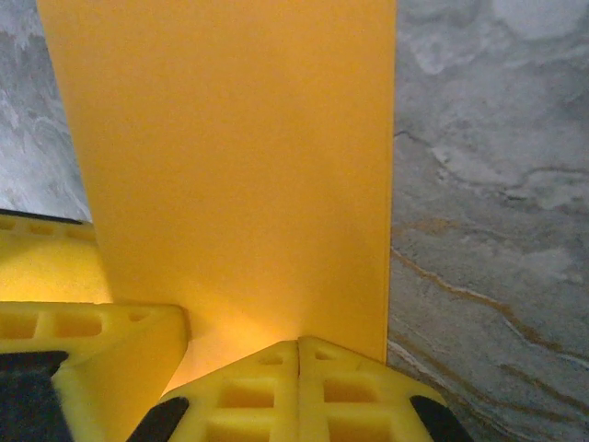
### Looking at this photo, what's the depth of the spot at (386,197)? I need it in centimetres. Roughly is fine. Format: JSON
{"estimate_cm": 7}

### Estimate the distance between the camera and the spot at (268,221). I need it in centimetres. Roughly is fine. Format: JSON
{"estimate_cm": 8}

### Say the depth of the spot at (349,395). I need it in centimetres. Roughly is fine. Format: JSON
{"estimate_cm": 7}

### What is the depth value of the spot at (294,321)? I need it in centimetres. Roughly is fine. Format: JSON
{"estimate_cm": 9}

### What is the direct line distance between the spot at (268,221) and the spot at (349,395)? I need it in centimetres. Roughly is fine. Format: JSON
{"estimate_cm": 4}

